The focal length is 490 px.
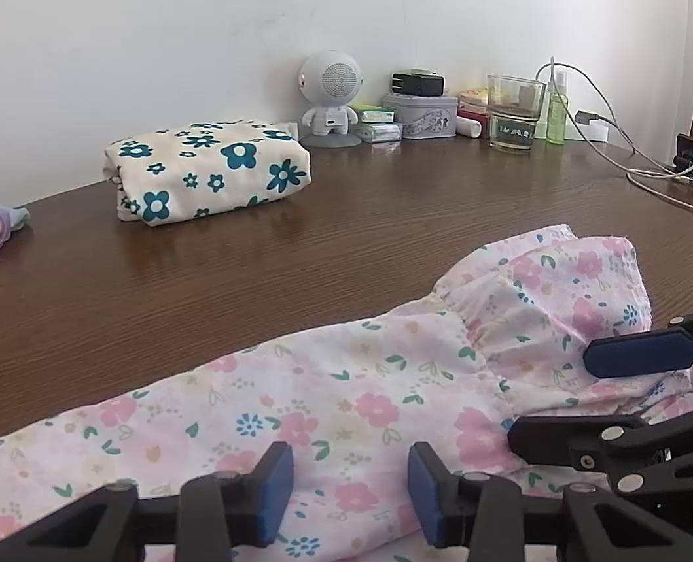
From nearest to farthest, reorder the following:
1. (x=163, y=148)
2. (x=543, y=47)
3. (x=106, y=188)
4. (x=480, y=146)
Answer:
1. (x=163, y=148)
2. (x=106, y=188)
3. (x=480, y=146)
4. (x=543, y=47)

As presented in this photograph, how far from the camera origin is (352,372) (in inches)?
7.52

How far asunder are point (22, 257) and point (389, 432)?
1.148 ft

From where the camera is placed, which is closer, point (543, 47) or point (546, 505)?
point (546, 505)

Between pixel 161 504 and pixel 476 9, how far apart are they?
881 mm

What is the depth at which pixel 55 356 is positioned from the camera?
0.228m

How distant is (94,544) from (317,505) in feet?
0.290

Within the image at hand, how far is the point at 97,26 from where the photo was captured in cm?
47.3

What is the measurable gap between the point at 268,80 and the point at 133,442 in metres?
0.573

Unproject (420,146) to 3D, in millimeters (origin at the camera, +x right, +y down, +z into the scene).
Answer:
(100, -186, 646)

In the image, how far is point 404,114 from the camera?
685 mm

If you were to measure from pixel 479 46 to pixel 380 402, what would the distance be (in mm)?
792

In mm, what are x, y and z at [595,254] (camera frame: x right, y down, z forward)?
(123, -16, 218)

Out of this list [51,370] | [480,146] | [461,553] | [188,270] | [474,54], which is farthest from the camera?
[474,54]

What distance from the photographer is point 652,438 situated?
111mm

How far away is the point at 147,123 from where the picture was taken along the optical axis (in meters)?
0.561

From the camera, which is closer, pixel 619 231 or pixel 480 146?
pixel 619 231

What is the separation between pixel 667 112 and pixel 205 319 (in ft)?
5.021

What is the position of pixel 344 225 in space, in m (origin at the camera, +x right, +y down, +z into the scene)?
(-0.002, -0.043, 0.379)

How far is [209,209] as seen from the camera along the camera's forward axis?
393 mm

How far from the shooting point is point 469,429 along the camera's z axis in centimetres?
16.9

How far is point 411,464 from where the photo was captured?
0.442ft
